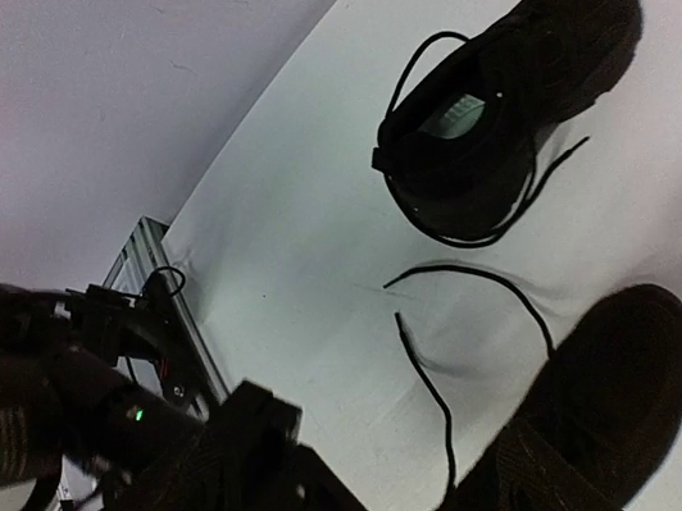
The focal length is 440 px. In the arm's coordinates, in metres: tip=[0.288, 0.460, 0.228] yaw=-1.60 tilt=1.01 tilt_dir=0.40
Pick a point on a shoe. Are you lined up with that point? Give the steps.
Shoe: pixel (454, 154)
Spot straight below the gripper: (526, 411)
Offset right in the image: about -0.020 m
Offset up in the image: about 0.157 m
Image right, in the arm's axes = (cos(yaw), sin(yaw)) = (cos(-1.60), sin(-1.60)) = (-0.029, -1.000)
Image up, in the arm's axes = (-sin(yaw), cos(yaw)) = (1.000, -0.029)
Move = offset right * image right + offset up * image up = -0.020 * (-0.029, -1.000) + 0.157 * (1.000, -0.029) = (0.158, 0.015) m
Goal = tip + move = (0.288, 0.460) + (0.158, 0.015) = (0.446, 0.475) m
Distance to move = sqrt(0.158^2 + 0.015^2) = 0.159 m
Lined up (within 0.02 m)? 0.159 >= 0.02, so no
